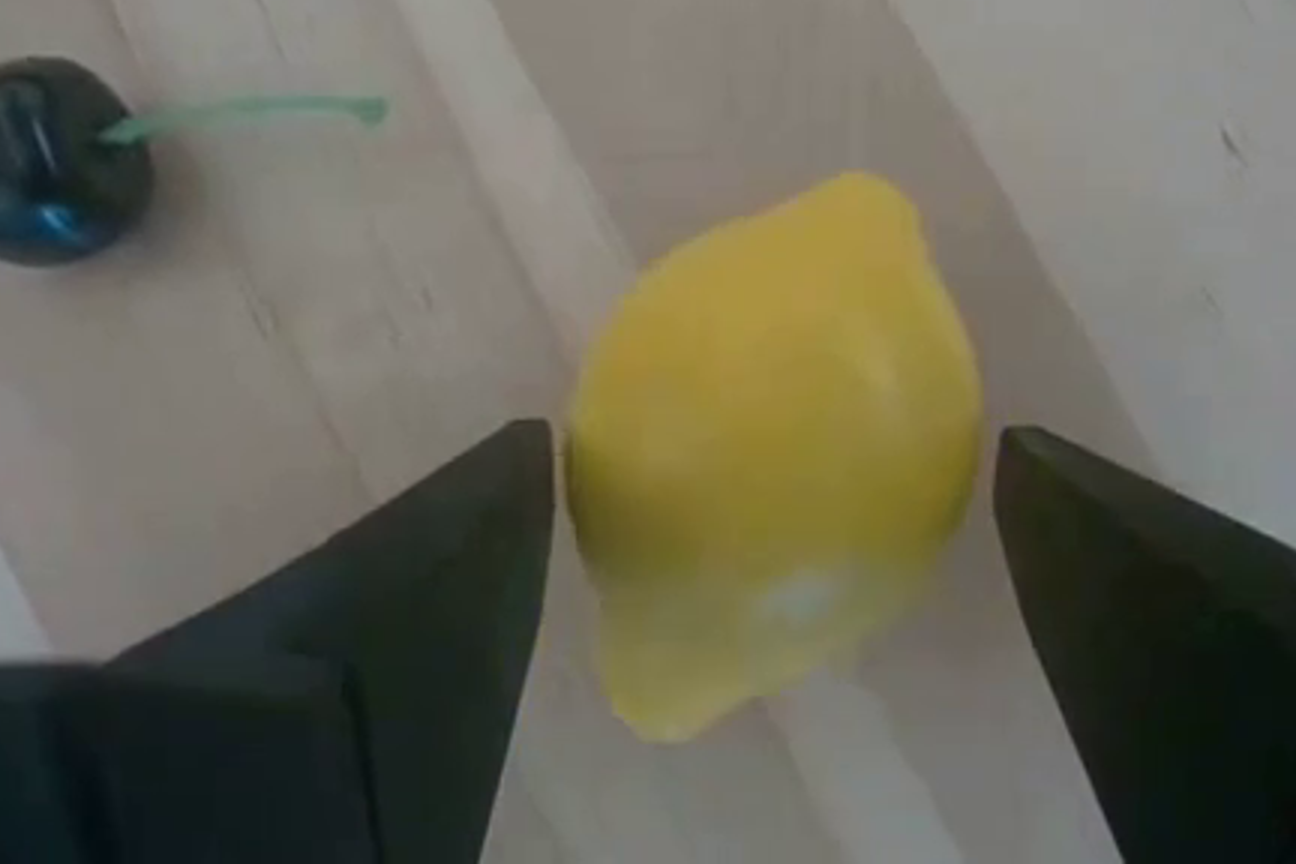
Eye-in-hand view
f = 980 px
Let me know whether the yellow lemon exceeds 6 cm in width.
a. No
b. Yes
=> a
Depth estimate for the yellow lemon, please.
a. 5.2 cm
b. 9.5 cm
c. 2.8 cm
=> b
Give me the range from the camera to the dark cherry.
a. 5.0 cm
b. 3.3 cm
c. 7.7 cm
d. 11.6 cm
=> d
